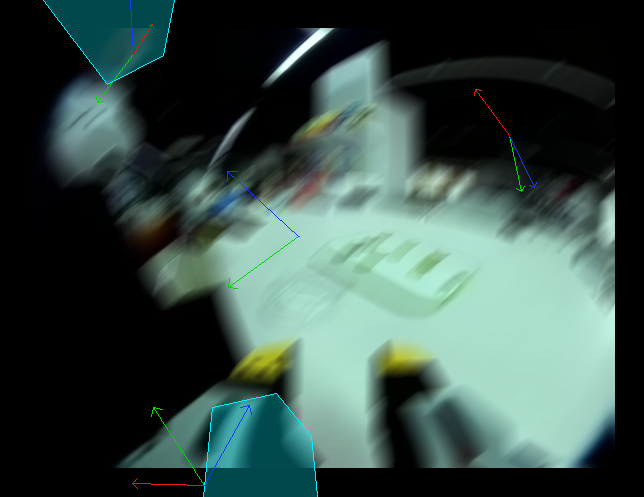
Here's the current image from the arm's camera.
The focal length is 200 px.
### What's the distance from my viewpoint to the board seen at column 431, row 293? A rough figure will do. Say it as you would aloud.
twenty-six centimetres

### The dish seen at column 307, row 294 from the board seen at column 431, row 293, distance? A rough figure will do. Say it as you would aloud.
eighteen centimetres

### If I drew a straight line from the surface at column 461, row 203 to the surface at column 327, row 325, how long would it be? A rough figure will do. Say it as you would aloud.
one hundred twenty-three centimetres

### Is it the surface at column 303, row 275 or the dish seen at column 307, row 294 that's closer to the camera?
the dish seen at column 307, row 294

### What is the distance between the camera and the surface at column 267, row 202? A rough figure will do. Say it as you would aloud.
one hundred thirty-four centimetres

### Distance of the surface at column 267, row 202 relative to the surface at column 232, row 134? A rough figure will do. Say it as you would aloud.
five hundred six centimetres

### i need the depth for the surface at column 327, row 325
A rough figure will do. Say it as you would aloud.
twenty-two centimetres

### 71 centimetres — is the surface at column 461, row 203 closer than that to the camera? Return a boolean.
false

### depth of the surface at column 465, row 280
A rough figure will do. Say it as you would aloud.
twenty-nine centimetres

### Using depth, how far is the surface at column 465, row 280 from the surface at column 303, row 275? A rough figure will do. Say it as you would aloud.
twenty-nine centimetres

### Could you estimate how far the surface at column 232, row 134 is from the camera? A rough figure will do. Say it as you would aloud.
four hundred seventy-nine centimetres

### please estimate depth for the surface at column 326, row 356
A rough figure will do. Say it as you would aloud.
seventeen centimetres

